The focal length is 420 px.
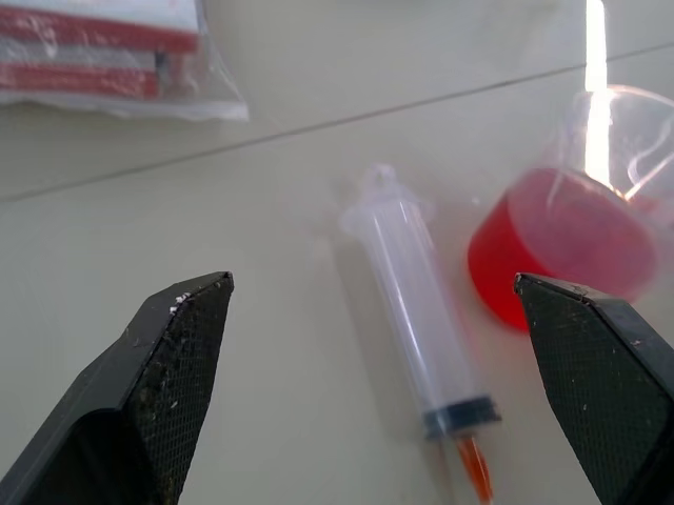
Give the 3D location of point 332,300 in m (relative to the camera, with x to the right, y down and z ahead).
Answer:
(-0.002, 0.024, 0.225)

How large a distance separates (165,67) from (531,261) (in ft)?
0.824

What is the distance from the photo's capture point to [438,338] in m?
0.193

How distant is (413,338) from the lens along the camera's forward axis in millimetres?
193

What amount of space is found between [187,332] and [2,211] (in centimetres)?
21.2

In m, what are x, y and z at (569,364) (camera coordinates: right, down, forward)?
(0.045, 0.021, 0.079)

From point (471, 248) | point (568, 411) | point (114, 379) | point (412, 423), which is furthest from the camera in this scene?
point (471, 248)

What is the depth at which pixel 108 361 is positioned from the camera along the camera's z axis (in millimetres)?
61

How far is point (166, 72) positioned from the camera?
268 mm

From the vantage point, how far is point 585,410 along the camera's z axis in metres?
0.074

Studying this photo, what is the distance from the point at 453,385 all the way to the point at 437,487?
0.154 feet

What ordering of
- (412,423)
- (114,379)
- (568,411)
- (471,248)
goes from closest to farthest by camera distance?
(114,379), (568,411), (412,423), (471,248)

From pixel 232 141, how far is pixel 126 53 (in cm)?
8.1

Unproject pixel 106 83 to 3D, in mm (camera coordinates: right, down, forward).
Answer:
(-143, -107, 253)

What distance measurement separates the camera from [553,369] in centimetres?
8.5

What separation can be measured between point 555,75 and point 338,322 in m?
0.358

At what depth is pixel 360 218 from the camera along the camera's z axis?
23.6 centimetres

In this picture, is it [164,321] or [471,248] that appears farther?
[471,248]

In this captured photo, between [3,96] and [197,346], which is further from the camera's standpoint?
[3,96]

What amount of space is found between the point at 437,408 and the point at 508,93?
12.22 inches

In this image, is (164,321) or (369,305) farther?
(369,305)

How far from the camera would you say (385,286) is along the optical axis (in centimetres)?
21.5

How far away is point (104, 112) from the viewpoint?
0.880ft
